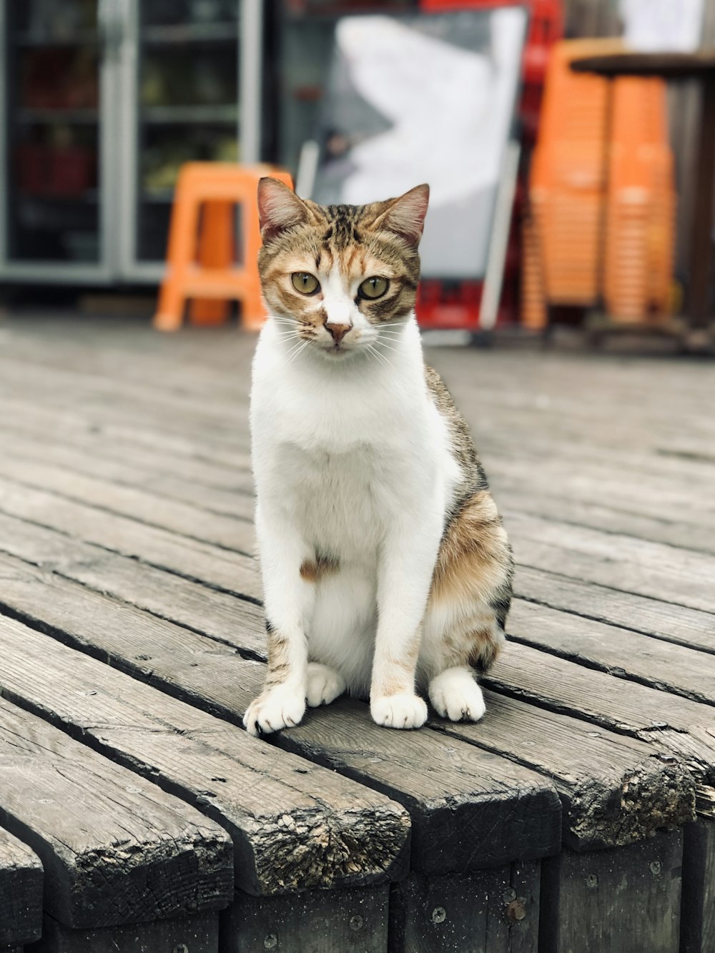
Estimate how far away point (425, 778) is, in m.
1.51
